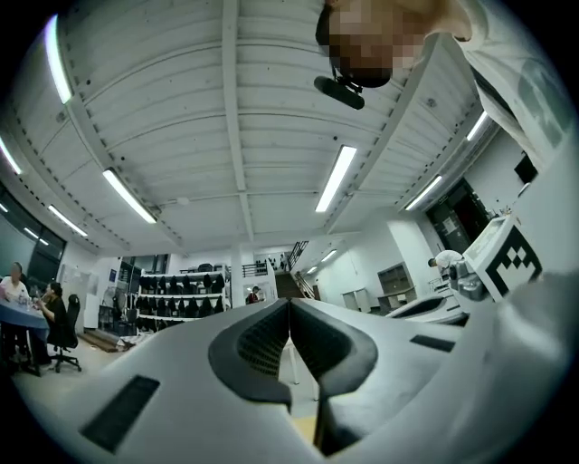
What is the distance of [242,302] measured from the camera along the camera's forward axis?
2.68 meters

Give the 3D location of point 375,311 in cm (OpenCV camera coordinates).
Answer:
(262.3, 236.5, 333.6)

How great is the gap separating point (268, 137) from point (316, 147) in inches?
27.22

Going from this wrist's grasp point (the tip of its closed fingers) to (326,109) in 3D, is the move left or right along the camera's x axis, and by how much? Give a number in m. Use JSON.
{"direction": "right", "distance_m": 0.455}

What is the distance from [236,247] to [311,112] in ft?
10.14

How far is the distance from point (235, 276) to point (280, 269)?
2.71m

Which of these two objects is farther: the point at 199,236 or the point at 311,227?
the point at 311,227

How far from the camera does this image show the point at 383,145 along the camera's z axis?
163.0cm

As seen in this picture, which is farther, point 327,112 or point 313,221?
point 313,221

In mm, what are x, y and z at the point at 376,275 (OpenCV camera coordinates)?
(2584, 1249, 3480)

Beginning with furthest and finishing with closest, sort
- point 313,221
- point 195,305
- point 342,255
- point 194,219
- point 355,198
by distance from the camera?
point 342,255 → point 313,221 → point 355,198 → point 194,219 → point 195,305

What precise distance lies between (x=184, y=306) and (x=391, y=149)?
474.8 cm

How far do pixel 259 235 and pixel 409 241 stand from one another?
402.9 cm

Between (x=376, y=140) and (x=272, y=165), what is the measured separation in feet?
5.62

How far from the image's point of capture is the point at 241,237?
11.122 feet

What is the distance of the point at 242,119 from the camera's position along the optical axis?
1268mm

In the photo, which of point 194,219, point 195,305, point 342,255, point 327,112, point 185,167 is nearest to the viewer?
point 327,112

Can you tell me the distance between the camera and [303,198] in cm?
269.9

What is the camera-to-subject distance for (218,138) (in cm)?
139.4

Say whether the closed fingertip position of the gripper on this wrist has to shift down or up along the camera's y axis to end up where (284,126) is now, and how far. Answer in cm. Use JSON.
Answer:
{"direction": "up", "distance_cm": 136.1}

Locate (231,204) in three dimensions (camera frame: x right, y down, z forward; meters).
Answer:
(-1.076, -0.527, 2.450)

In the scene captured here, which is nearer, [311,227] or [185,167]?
[185,167]

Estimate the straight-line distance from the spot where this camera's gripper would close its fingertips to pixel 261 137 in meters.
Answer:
1.92

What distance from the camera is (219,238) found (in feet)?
10.81

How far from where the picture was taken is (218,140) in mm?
1423

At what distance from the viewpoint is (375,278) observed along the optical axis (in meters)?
3.51

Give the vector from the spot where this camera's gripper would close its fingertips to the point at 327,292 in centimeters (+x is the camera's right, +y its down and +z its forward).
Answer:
(178.6, 271.3, 575.7)
